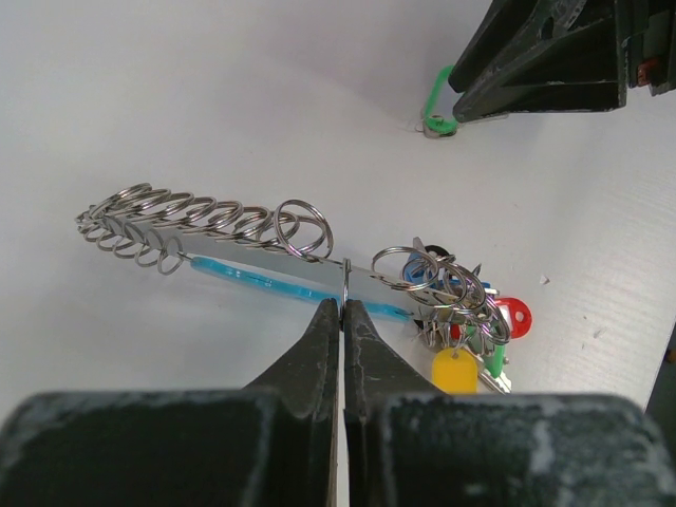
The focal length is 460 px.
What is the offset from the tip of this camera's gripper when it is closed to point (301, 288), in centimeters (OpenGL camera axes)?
(-2.2, -0.2, -11.2)

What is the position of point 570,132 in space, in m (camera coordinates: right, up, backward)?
(0.140, 0.073, -0.270)

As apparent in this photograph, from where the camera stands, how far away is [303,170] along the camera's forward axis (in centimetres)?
28.2

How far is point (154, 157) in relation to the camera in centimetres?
29.6

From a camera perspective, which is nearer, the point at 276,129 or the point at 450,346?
the point at 450,346

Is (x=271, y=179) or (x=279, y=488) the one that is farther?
(x=271, y=179)

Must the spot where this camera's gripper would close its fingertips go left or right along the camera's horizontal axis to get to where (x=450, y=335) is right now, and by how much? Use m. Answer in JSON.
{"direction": "right", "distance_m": 0.058}

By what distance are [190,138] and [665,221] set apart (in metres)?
0.290

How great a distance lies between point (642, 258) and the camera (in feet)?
0.814

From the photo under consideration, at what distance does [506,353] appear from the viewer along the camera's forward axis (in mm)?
243

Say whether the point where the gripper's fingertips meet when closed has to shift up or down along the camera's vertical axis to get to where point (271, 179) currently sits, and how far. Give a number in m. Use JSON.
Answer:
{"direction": "up", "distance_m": 0.064}

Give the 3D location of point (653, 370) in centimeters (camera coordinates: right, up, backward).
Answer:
(16.6, -6.1, -23.3)

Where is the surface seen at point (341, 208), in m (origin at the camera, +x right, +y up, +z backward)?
(0.002, 0.027, -0.273)

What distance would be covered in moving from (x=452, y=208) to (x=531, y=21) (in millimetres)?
107

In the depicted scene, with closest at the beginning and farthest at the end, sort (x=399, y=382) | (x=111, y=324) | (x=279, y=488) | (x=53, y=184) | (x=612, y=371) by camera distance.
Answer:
1. (x=279, y=488)
2. (x=399, y=382)
3. (x=612, y=371)
4. (x=111, y=324)
5. (x=53, y=184)

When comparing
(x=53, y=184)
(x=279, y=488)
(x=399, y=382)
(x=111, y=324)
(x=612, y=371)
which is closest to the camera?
(x=279, y=488)

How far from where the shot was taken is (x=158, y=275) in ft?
0.905

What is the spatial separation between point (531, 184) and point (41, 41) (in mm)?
351

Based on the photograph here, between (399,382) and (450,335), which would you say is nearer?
(399,382)

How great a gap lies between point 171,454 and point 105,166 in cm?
31.0

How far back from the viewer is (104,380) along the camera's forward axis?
0.263 metres

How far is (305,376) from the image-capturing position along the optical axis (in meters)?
0.085

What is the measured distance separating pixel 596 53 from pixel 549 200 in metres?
0.087

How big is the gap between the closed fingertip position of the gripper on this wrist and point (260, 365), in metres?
0.124

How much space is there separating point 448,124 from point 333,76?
3.22 inches

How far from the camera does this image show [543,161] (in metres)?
0.267

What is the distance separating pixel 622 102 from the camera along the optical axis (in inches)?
8.03
